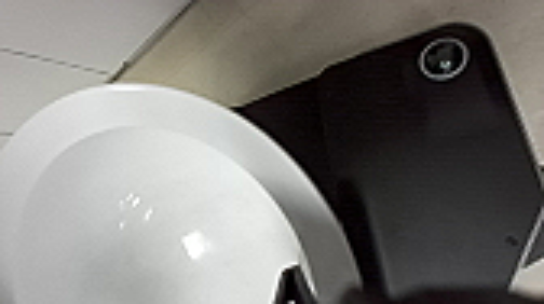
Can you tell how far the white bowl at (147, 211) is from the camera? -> Approximately 19.8 centimetres.
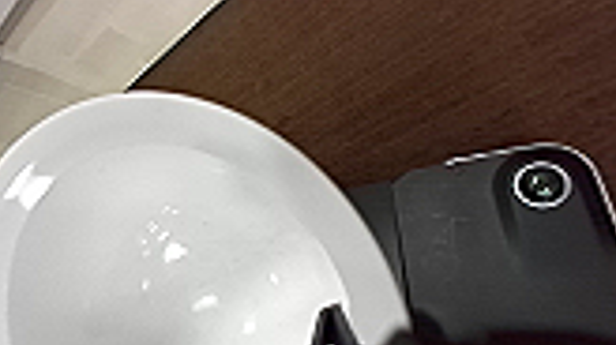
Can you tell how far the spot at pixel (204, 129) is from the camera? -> Approximately 14.7 centimetres.
